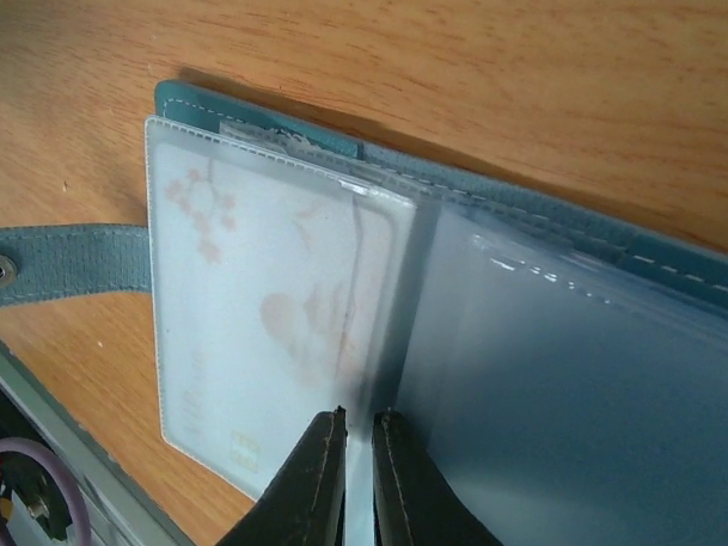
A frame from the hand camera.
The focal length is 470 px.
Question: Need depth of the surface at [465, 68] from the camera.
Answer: 7.0 centimetres

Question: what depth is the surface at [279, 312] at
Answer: 9.5 centimetres

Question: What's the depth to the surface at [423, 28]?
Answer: 7.1 centimetres

